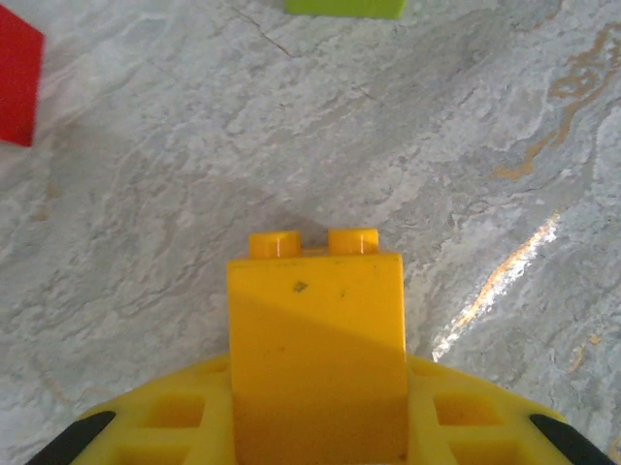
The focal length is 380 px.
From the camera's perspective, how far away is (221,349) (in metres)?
0.10

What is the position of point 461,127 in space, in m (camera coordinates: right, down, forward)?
(0.039, -0.028, 0.101)

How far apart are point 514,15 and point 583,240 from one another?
63mm

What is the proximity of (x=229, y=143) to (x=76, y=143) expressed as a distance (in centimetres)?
4.3

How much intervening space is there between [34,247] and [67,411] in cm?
4.6

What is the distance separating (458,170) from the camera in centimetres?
10.1

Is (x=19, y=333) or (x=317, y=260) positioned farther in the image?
(x=19, y=333)

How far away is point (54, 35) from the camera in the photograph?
0.343ft

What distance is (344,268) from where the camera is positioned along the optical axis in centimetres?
6.8

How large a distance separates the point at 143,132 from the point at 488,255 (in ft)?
0.33

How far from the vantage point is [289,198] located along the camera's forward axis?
103mm

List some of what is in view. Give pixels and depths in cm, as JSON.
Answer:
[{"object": "yellow-orange lego", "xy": [315, 339], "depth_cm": 6.7}]

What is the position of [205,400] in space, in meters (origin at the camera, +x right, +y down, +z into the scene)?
(-0.020, 0.030, 0.068)

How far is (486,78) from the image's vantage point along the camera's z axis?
0.10 metres

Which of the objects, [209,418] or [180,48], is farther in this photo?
[180,48]

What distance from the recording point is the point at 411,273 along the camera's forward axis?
10.2cm

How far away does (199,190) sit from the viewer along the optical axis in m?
0.10
